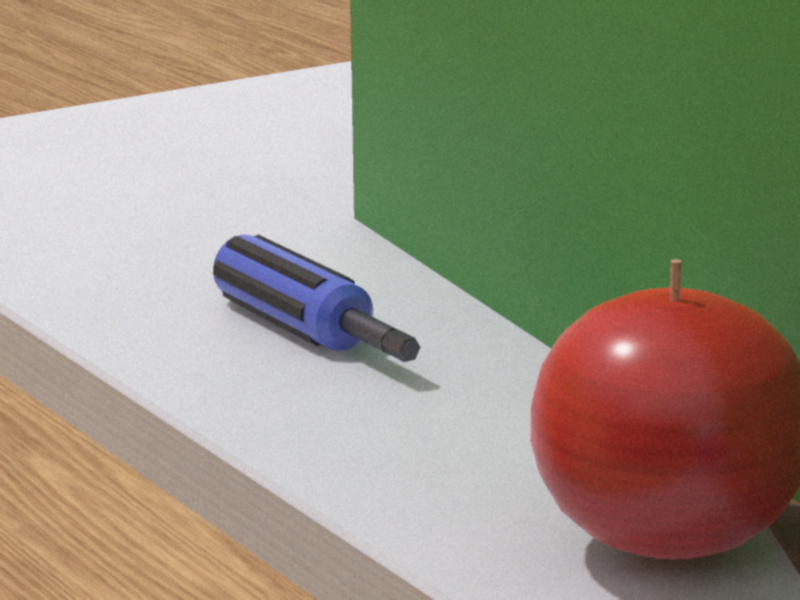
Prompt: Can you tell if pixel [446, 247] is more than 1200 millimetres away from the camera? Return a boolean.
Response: false

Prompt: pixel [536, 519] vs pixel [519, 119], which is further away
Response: Pixel [519, 119] is further away.

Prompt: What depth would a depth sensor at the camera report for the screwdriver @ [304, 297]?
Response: Estimated at 750 millimetres.

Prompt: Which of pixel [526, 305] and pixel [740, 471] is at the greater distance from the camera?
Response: Pixel [526, 305], I'd say.

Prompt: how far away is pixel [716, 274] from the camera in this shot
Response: About 656 millimetres from the camera.

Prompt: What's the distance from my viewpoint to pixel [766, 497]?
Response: 578 millimetres from the camera.

